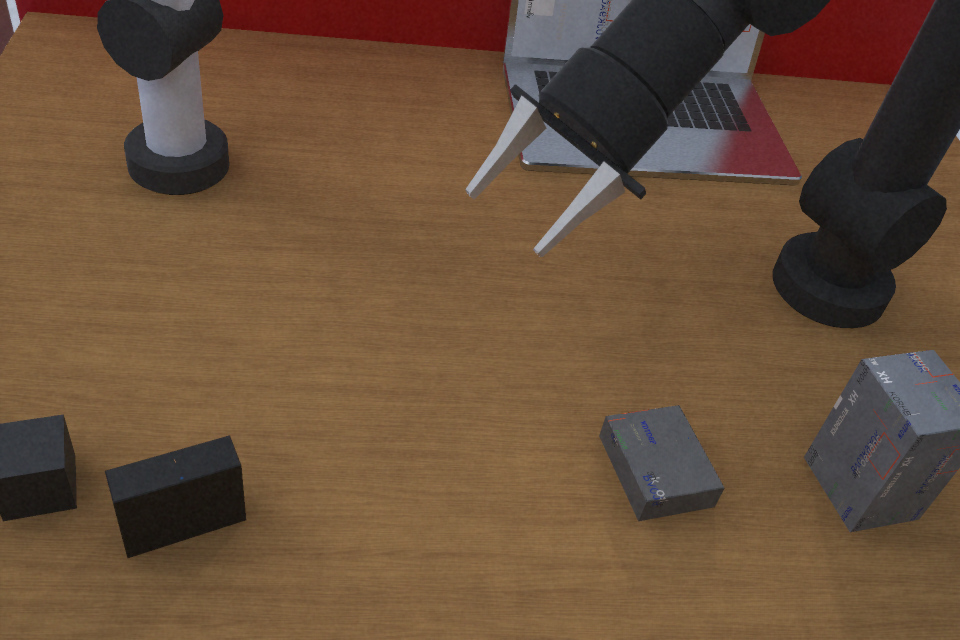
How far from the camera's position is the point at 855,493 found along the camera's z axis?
0.759 metres

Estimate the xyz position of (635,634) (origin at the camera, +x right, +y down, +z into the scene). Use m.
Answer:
(0.112, 0.228, 0.683)

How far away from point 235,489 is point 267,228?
0.351m

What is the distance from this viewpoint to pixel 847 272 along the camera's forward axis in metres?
0.930

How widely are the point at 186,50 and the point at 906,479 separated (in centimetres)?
72.4

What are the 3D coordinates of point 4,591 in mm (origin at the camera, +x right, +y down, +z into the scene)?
(-326, 186, 649)

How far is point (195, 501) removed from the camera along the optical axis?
2.189ft

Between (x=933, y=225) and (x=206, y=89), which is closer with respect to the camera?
(x=933, y=225)

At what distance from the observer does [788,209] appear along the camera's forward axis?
1.090 m

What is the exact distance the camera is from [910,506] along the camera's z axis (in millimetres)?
766

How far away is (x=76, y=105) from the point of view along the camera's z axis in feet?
3.493

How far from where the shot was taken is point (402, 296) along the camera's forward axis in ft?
2.975

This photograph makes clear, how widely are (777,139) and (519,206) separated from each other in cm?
37.0

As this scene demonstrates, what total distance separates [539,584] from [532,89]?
0.687 m

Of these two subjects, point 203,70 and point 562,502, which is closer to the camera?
point 562,502

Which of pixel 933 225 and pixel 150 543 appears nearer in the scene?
pixel 150 543

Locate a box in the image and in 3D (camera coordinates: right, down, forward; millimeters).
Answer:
[177, 495], at (-209, 121, 654)

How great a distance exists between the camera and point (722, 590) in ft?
2.357
